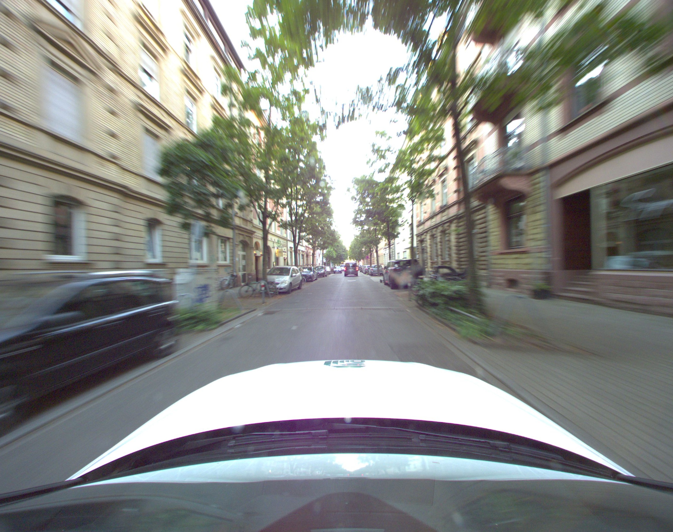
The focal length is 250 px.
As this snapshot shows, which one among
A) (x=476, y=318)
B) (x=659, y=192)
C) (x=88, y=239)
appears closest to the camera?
(x=476, y=318)

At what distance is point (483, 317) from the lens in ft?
21.0

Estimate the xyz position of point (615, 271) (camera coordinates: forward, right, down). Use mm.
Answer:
(6583, 7171, 180)

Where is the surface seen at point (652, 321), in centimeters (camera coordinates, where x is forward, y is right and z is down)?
(516, 639, 115)

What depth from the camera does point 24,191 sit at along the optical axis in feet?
20.5

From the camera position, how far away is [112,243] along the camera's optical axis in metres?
8.53

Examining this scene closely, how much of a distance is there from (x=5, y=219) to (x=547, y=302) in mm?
14703

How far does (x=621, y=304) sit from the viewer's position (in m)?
6.31

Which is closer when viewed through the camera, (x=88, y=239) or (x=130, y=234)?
(x=88, y=239)

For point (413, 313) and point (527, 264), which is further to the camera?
point (527, 264)

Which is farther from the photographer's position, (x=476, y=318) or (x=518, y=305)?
(x=518, y=305)

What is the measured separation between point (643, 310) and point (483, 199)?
6.85 meters

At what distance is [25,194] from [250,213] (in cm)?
1453

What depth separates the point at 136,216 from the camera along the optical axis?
9.66 metres

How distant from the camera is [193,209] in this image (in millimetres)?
7405

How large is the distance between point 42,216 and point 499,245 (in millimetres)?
15726

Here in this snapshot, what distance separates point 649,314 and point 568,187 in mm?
4196

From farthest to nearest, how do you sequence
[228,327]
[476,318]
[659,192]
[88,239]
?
[659,192] → [88,239] → [228,327] → [476,318]

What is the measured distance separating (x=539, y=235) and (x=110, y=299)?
11.8m

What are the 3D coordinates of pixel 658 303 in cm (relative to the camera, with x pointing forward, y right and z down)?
(556, 699, 86)

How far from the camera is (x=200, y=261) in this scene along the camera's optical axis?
47.4 feet

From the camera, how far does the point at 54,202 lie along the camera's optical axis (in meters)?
7.10

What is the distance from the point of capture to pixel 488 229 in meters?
12.4
